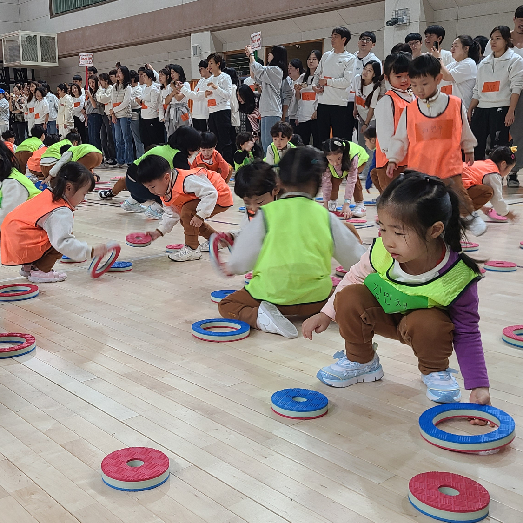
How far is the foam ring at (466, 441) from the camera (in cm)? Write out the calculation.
Endpoints: (419, 425), (514, 430)
True size ≈ 28.7 cm
Size in the image = √((514 - 419)² + (430 - 425)²) = 95 px
Focal length ≈ 650 px
Depth = focal length · true size / size in the image = 650 · 28.7 / 95 = 196.4 cm
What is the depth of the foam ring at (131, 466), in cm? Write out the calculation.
Endpoints: (101, 468), (168, 468)
True size ≈ 18.7 cm
Size in the image = 168 - 101 = 67 px
Depth = focal length · true size / size in the image = 650 · 18.7 / 67 = 181.4 cm
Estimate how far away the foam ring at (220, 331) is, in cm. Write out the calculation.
Endpoints: (191, 329), (249, 329)
True size ≈ 27.5 cm
Size in the image = 249 - 191 = 58 px
Depth = focal length · true size / size in the image = 650 · 27.5 / 58 = 308.2 cm
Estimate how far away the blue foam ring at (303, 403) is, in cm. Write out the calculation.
Endpoints: (271, 403), (328, 403)
True size ≈ 19.1 cm
Size in the image = 328 - 271 = 57 px
Depth = focal length · true size / size in the image = 650 · 19.1 / 57 = 217.8 cm
